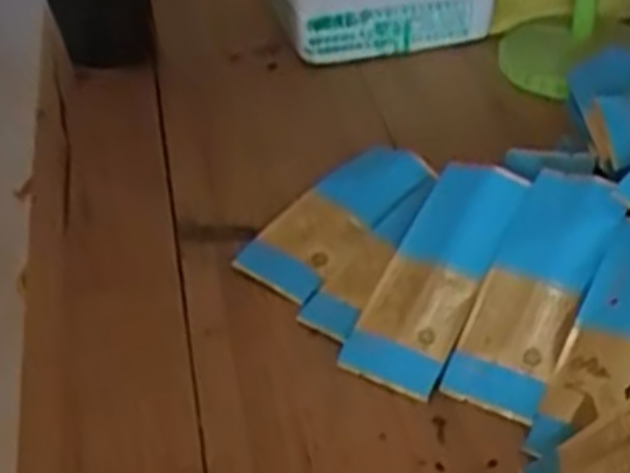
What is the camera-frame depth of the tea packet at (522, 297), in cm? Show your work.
Edges: (588, 175), (483, 409)
Real span parallel to the image plane ≈ 12.8 cm
Apparent span = √((588 - 483)² + (409 - 175)²) = 256 px
Focal length ≈ 1010 px
Depth = focal length × real span / apparent span = 1010 × 12.8 / 256 = 50.5 cm
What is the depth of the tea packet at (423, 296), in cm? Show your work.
Edges: (485, 165), (382, 385)
Real span parallel to the image plane ≈ 12.6 cm
Apparent span = √((485 - 382)² + (385 - 165)²) = 243 px
Depth = focal length × real span / apparent span = 1010 × 12.6 / 243 = 52.4 cm
